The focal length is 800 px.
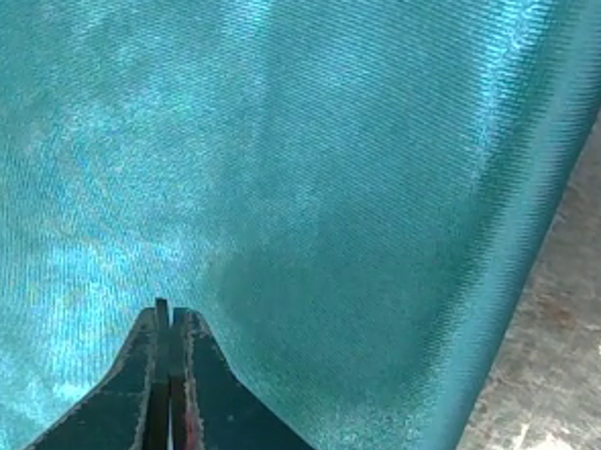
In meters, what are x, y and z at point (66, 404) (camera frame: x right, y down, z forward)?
(-0.060, 0.046, 0.199)

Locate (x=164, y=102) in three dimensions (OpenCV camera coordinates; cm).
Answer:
(-2.5, -2.2, 14.4)

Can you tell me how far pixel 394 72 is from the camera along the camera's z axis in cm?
12.2

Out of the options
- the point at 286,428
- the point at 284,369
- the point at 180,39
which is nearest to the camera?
the point at 286,428

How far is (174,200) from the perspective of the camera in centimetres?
15.3

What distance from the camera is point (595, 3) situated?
107mm

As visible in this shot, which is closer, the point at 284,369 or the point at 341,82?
the point at 341,82

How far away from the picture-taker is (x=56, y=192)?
0.546 ft

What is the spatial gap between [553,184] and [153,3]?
0.232ft

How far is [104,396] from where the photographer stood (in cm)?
9.9

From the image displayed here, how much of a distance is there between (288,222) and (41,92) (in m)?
0.058

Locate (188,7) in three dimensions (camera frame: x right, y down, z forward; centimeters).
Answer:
(-1.9, -3.7, 13.2)

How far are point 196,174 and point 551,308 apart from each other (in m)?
0.065

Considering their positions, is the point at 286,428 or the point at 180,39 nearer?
the point at 286,428

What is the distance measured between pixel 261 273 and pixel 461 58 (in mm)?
56

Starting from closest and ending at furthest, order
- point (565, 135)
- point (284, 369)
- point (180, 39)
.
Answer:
point (565, 135), point (180, 39), point (284, 369)

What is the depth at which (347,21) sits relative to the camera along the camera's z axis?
0.122 m

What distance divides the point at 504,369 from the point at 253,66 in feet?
0.215

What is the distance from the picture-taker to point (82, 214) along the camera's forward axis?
0.166 m

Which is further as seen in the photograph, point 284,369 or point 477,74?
point 284,369

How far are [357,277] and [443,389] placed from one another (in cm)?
2.4

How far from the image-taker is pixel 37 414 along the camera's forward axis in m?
0.207

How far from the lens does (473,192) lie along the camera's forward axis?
12.4 centimetres
